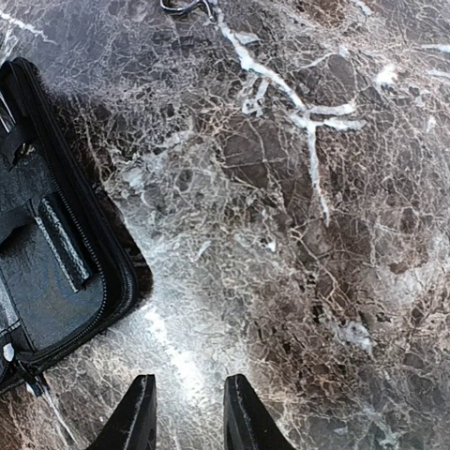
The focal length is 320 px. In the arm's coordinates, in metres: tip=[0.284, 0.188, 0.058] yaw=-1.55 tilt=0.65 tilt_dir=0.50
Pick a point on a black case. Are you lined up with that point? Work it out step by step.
Black case: pixel (15, 266)
Going straight down, the gripper lands at: (225, 350)
Gap right in the picture ≈ -0.131 m
Gap up in the picture ≈ 0.037 m
Picture right, in the arm's axes = (cos(yaw), sin(yaw)) = (cos(-1.55), sin(-1.55)) = (0.021, -1.000)
Picture up, in the arm's axes = (-sin(yaw), cos(yaw)) = (1.000, 0.021)
Move = gap right × picture right + gap up × picture up = -0.131 × (0.021, -1.000) + 0.037 × (1.000, 0.021) = (0.034, 0.132) m
Goal = tip + move = (0.284, 0.188) + (0.034, 0.132) = (0.318, 0.320) m
Length of the move = √(0.034² + 0.132²) = 0.136 m
Lined up (within 0.02 m)? 0.136 ≥ 0.02, so no
